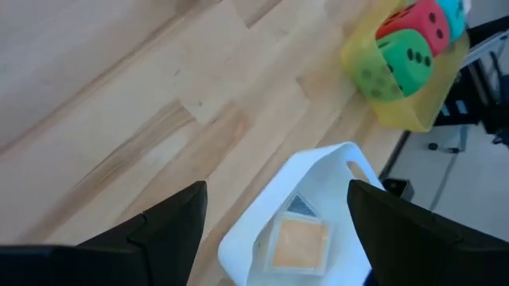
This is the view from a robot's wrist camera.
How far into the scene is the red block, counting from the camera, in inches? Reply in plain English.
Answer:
Depth: 14.9 inches.
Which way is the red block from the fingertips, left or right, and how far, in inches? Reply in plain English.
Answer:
My estimate is 9.2 inches right.
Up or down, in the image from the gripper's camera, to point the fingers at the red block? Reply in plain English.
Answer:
Go up.
